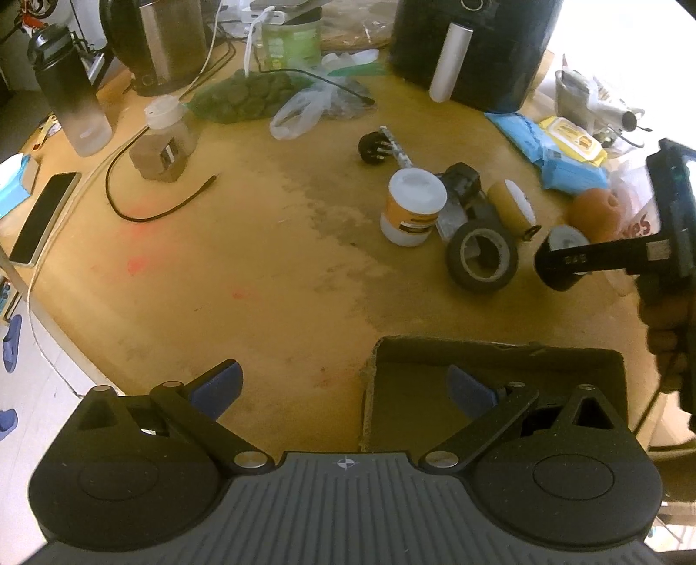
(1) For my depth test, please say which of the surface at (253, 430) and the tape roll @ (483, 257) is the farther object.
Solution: tape roll @ (483, 257)
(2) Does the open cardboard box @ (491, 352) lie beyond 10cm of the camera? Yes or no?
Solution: yes
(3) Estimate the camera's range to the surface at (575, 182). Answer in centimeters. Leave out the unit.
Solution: 36
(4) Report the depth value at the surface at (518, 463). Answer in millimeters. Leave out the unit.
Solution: 54
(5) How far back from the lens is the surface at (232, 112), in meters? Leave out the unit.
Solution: 0.37
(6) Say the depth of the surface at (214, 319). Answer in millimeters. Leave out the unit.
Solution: 274
